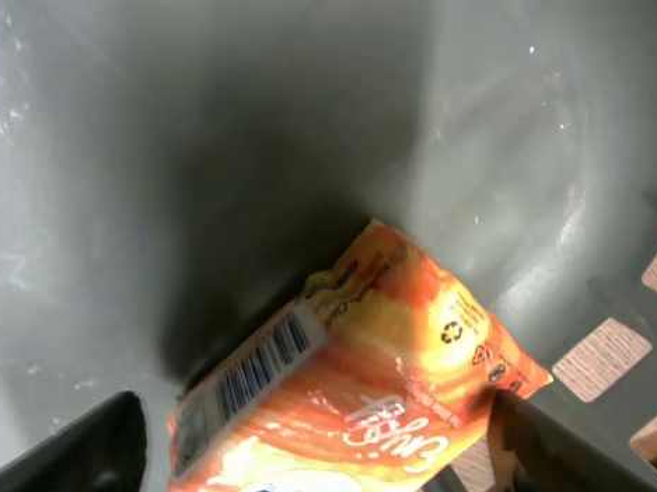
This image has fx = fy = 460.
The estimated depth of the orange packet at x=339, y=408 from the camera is 3 inches.
